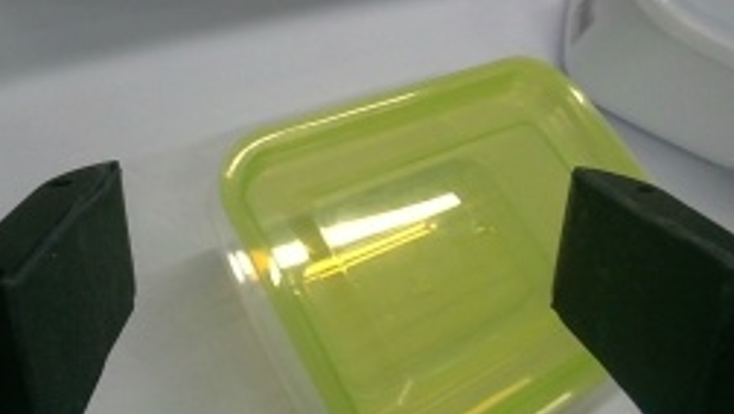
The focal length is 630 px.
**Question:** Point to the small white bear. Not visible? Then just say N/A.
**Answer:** N/A

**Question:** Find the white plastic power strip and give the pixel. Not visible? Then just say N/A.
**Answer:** N/A

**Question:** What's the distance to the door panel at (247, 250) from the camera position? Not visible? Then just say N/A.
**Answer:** N/A

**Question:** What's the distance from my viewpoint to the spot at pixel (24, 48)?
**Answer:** 9.0in

